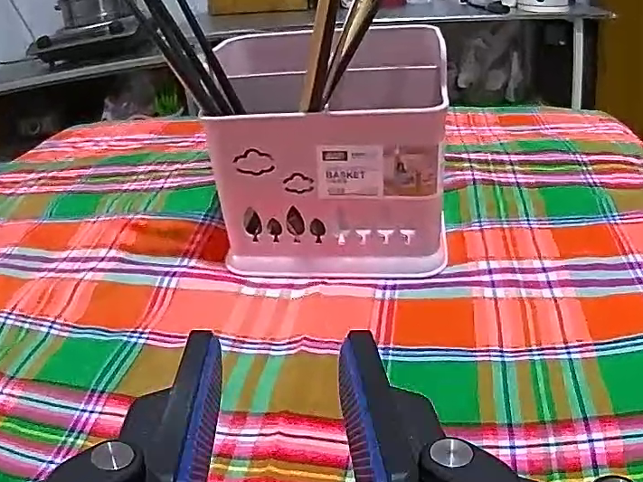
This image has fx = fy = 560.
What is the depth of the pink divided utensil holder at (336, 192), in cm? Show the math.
Physical size ≈ 13.9 cm
Opposite edges: (210, 152), (443, 150)
Size in the image = √((443 − 210)² + (152 − 150)²) = 233 px
Distance = focal length × physical size ÷ size in the image = 560 × 13.9 ÷ 233 = 33.4 cm
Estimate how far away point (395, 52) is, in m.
0.372
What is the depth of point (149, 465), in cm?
7.7
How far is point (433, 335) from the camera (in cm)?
28.7
